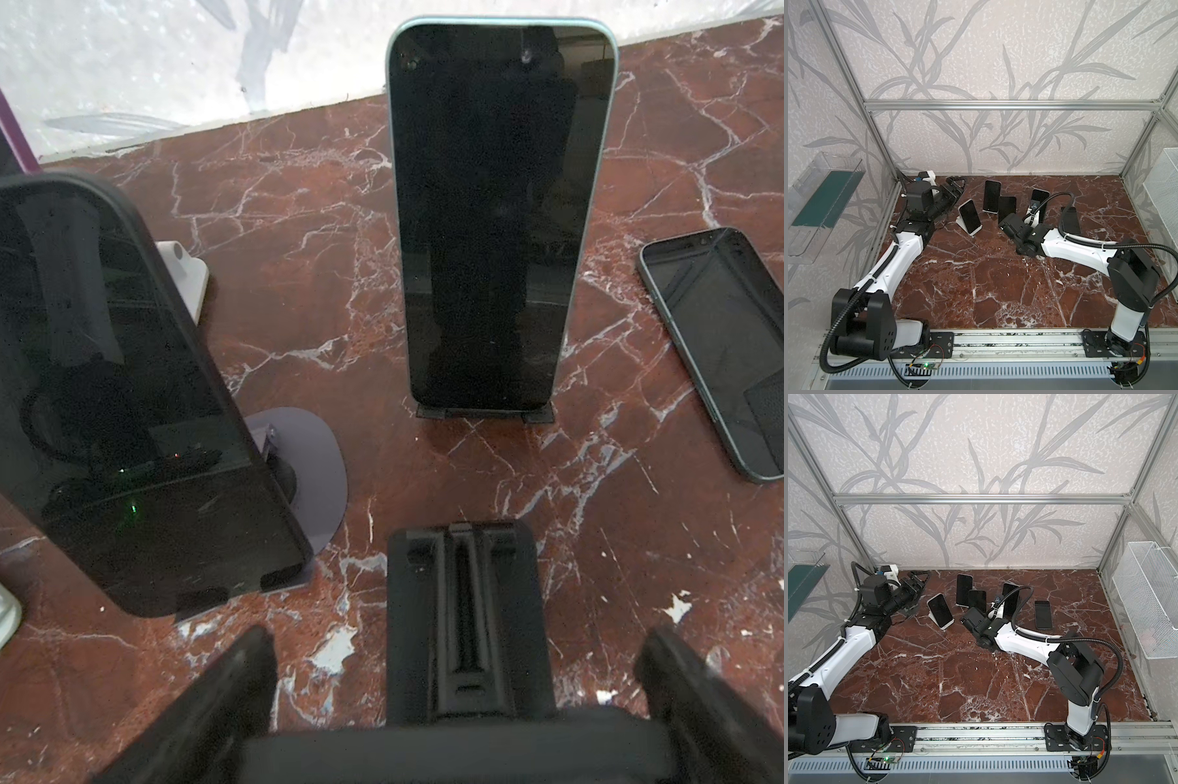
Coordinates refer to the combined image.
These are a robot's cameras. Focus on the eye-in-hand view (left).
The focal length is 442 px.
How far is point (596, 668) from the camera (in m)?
0.193
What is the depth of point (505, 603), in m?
0.199
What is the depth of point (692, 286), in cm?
26.7
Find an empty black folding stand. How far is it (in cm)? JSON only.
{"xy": [461, 590], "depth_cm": 16.7}
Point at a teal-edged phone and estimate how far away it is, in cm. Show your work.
Pixel: (499, 217)
Endpoints: (397, 218), (586, 220)
Span in the image = √((586 - 397)² + (220 - 218)²) = 189 px
True span ≈ 6.9 cm
Depth = focal length · true span / span in the image = 442 · 6.9 / 189 = 16.1 cm
